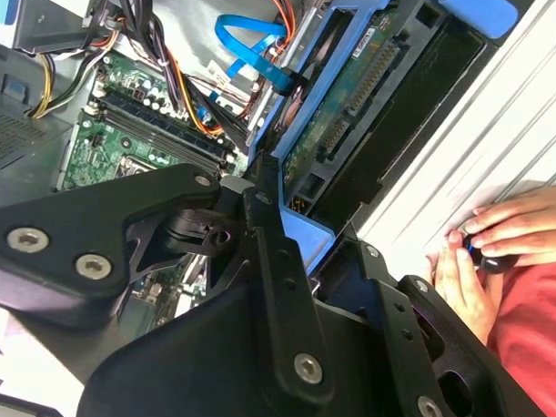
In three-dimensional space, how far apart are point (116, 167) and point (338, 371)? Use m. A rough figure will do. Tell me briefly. Point (116, 167) and point (338, 371) sit about 0.39 m from each other.
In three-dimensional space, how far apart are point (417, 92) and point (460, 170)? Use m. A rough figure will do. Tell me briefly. Point (417, 92) and point (460, 170) sit about 0.38 m from each other.
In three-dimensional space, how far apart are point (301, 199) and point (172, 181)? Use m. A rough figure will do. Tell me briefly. Point (301, 199) and point (172, 181) sit about 0.05 m from each other.
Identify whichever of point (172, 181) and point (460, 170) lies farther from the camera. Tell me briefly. Of point (172, 181) and point (460, 170), the one farther from the camera is point (460, 170).
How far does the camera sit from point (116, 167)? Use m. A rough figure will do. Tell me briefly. Looking through the camera, point (116, 167) is about 0.41 m away.
